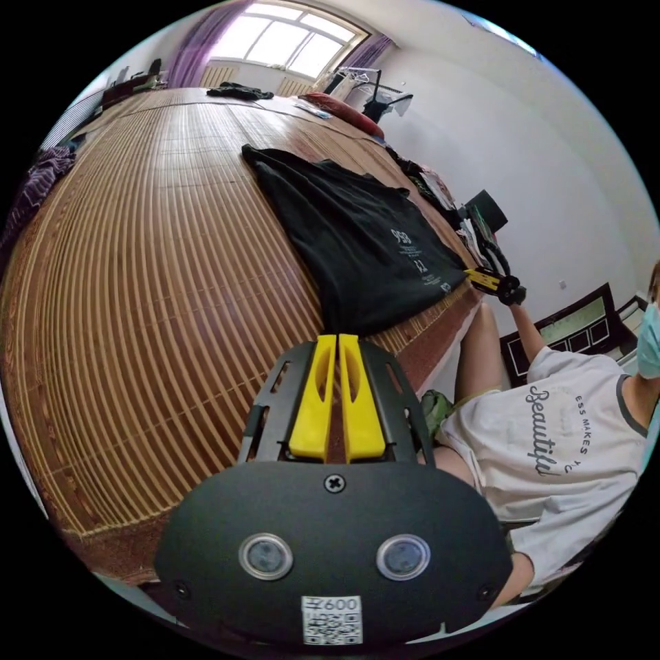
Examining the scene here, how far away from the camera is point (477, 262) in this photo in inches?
43.41
